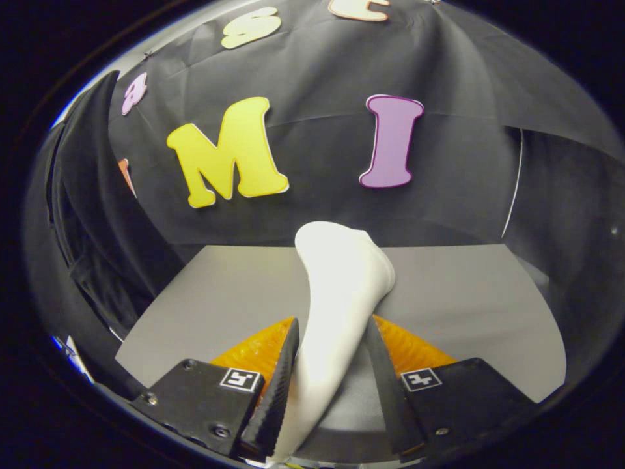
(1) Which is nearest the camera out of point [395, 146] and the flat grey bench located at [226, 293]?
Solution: flat grey bench located at [226, 293]
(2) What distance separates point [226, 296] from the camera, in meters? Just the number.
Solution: 0.253
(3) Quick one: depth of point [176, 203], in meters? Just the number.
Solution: 0.593
